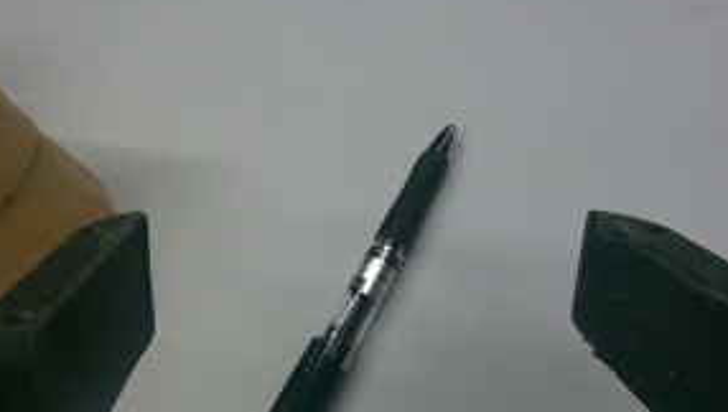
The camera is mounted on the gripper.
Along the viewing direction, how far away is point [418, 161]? 19.3 cm.
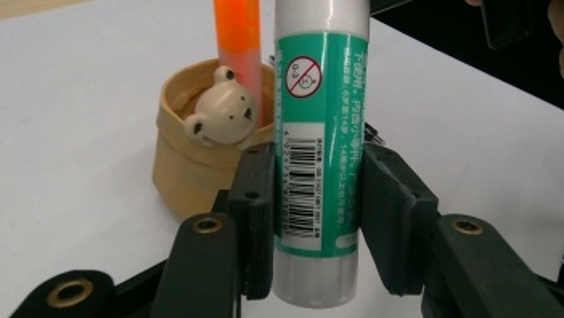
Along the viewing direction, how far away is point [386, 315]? 19.7 cm.
